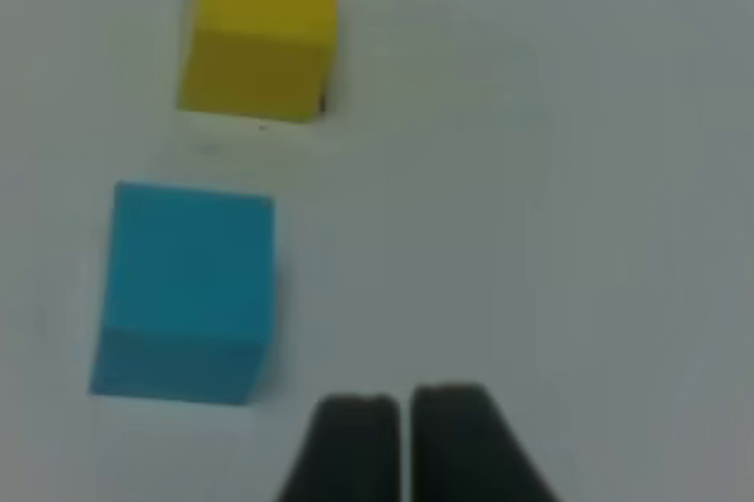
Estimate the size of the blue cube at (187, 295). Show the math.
Real span ≈ 5.2 cm
Opposite edges: (177, 397), (199, 193)
Span in the image = sqrt((199 - 177)^2 + (397 - 193)^2) = 205 px
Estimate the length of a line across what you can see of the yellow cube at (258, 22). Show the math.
Real span ≈ 4.1 cm
Opposite edges: (189, 14), (336, 33)
Span in the image = sqrt((336 - 189)^2 + (33 - 14)^2) = 148 px
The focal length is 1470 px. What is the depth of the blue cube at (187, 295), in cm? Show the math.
Distance from the camera = focal length * real span / span in the image = 1470 * 5.2 / 205 = 37.3 cm
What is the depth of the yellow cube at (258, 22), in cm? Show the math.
Distance from the camera = focal length * real span / span in the image = 1470 * 4.1 / 148 = 40.7 cm
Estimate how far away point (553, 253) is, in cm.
43.2
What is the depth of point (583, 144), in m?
0.459
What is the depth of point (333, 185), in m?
0.429
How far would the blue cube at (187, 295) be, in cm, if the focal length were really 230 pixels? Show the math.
Distance from the camera = focal length * real span / span in the image = 230 * 5.2 / 205 = 5.8 cm
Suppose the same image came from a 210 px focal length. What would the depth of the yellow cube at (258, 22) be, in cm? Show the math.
Distance from the camera = focal length * real span / span in the image = 210 * 4.1 / 148 = 5.8 cm
